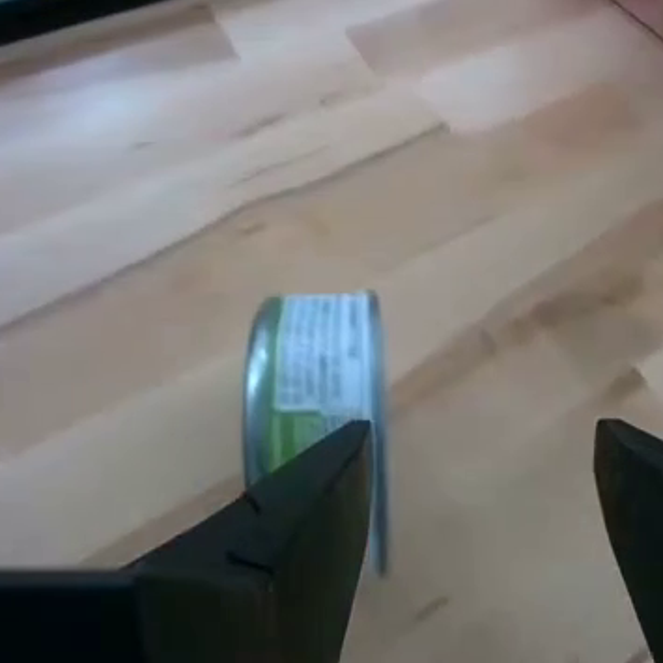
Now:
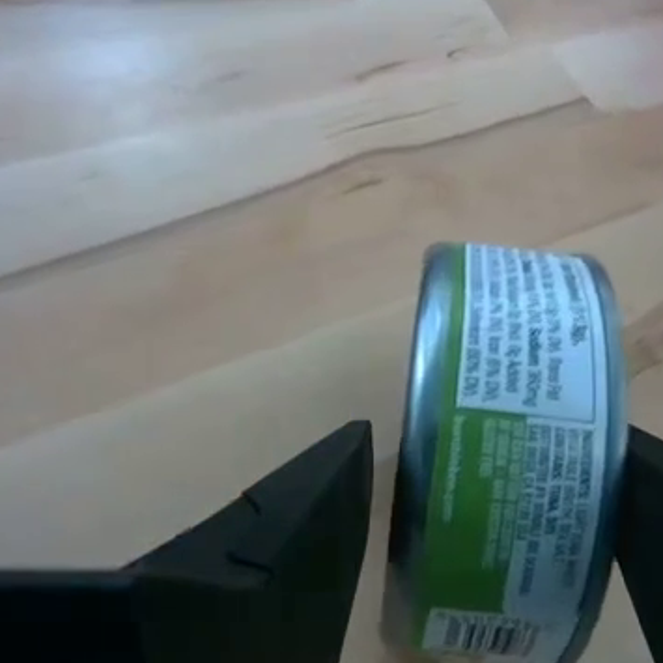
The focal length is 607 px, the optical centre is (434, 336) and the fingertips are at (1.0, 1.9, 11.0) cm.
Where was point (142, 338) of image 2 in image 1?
[81, 379]
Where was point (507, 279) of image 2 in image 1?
[308, 321]
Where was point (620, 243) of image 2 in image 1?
[466, 255]
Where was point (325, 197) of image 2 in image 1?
[217, 246]
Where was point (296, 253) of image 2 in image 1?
[196, 296]
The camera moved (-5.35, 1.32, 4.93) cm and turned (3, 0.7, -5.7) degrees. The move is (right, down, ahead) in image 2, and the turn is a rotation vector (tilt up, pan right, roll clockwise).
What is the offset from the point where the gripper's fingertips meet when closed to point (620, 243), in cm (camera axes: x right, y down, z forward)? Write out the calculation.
Match in image 1: (466, 255)
Lens distortion: small
Without the rotation = (466, 255) rotated by (-3, -0.7, 5.7) degrees = (465, 290)
Disparity in x = 465 - 620 = -155 px
Pixels from centre = 465 - 434 = 31 px
Depth = (focal length * move right - pixels from centre * move ahead) / disparity = (607 * (-5.35) - 31 * 4.93) / (-155) = (-3247.45 - 152.83) / (-155) = -3400.28 / (-155) = 21.9 cm
Right of the camera = (x - centre x) * depth / focal length = (620 - 434) * 21.9 / 607 = 6.7 cm
Down from the camera = (y - centre y) * depth / focal length = (243 - 336) * 21.9 / 607 = -3.4 cm
Offset = (right, down, depth) - fingertips = (6.7, -3.4, 21.9) - (1.0, 1.9, 11.0) = (5.7, -5.3, 10.9) cm
Between the fingers? no
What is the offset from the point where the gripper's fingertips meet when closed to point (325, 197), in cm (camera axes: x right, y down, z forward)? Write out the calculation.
Match in image 1: (217, 246)
Lens distortion: small
Without the rotation = (217, 246) rotated by (-3, -0.7, 5.7) degrees = (219, 257)
Disparity in x = 219 - 325 = -106 px
Pixels from centre = 219 - 434 = -215 px
Depth = (focal length * move right - pixels from centre * move ahead) / disparity = (607 * (-5.35) - (-215) * 4.93) / (-106) = (-3247.45 - (-1059.95)) / (-106) = -2187.5 / (-106) = 20.6 cm
Right of the camera = (x - centre x) * depth / focal length = (325 - 434) * 20.6 / 607 = -3.7 cm
Down from the camera = (y - centre y) * depth / focal length = (197 - 336) * 20.6 / 607 = -4.7 cm
Offset = (right, down, depth) - fingertips = (-3.7, -4.7, 20.6) - (1.0, 1.9, 11.0) = (-4.7, -6.6, 9.6) cm
Between the fingers? no
